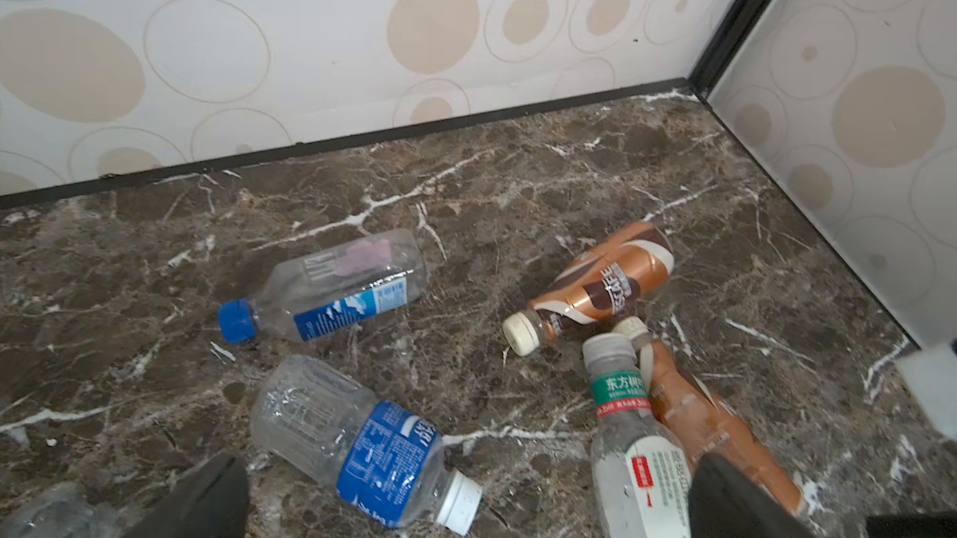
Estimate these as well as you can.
[request] Direction to move the plastic bottle at pixel (325,289) so it's aligned with the gripper (right/left, image frame)?
a) right
b) left
[reply] a
[request] Can you tell me if the plastic bottle at pixel (325,289) is right or left of the Pocari Sweat bottle at pixel (54,537) in this shot?
a) left
b) right
[reply] b
[request] On the screen, which way vertically is the plastic bottle at pixel (325,289) from the Pocari Sweat bottle at pixel (54,537)? Up or down?
a) up
b) down
[reply] a
